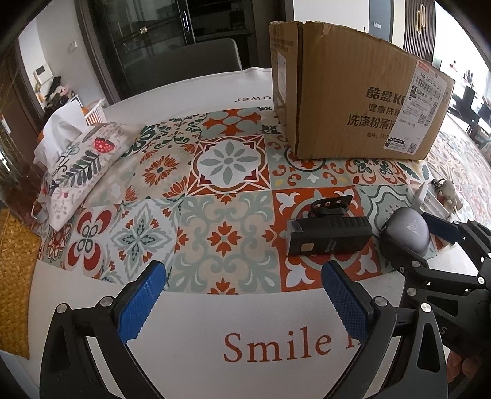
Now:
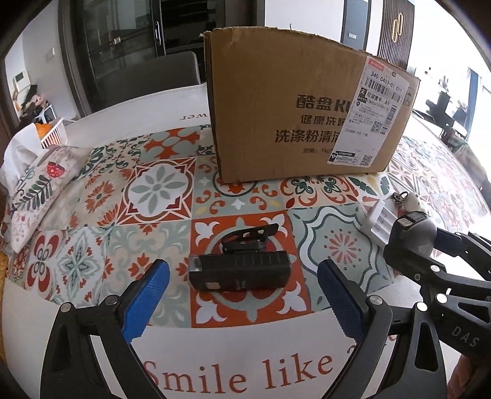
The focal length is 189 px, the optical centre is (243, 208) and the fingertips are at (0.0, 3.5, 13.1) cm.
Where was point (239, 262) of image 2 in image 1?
[332, 224]
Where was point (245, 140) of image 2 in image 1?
[324, 121]
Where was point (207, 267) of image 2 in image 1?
[306, 228]
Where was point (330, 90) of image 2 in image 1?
[391, 85]
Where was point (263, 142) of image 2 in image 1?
[337, 124]
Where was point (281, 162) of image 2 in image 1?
[348, 143]
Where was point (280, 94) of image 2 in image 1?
[355, 84]
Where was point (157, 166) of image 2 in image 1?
[224, 141]
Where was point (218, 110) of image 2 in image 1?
[305, 93]
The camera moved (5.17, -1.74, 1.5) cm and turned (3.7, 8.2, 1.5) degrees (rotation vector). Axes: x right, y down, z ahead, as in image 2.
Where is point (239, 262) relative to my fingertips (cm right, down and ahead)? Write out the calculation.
Same point in image 1: (332, 224)
Lens distortion: too large to triangulate
Depth by eye ≈ 12.5 cm
Right of the camera = (x - centre x) * depth / focal length = (239 - 243) * 12.5 / 189 = -0.3 cm
Down from the camera = (y - centre y) * depth / focal length = (262 - 208) * 12.5 / 189 = 3.6 cm
From the fingertips = (right, down, depth) - fingertips = (-0.3, 3.6, 12.5) - (0.0, 3.5, 13.1) = (-0.3, 0.1, -0.6) cm
Is that point where the fingertips would close? yes
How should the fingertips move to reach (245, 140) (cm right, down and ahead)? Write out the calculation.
Same point in image 1: (324, 121)
Lens distortion: too large to triangulate
Depth by eye ≈ 15.9 cm
Right of the camera ≈ 0.2 cm
Down from the camera ≈ -6.0 cm
From the fingertips = (right, down, depth) - fingertips = (0.2, -6.0, 15.9) - (0.0, 3.5, 13.1) = (0.2, -9.5, 2.8) cm
Is that point where the fingertips would close? no
